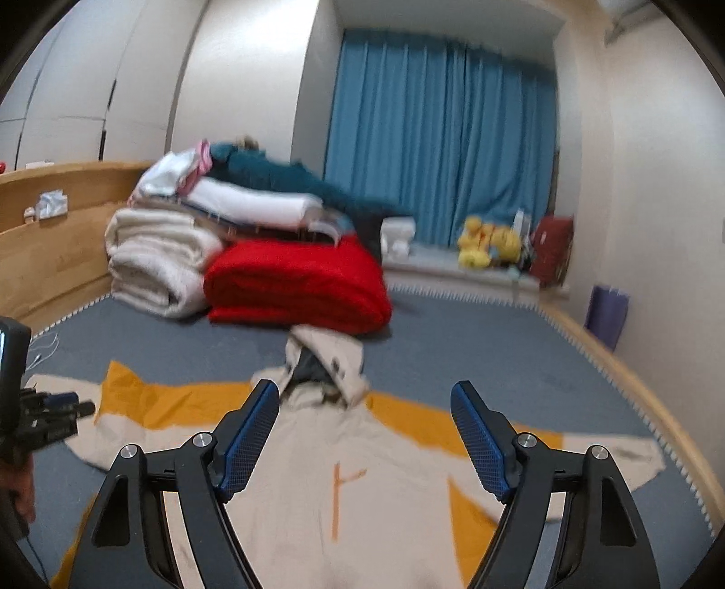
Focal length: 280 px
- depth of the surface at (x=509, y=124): 1480 millimeters
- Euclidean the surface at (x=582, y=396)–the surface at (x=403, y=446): 553 millimeters
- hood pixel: (x=326, y=358)
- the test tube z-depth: No test tube visible
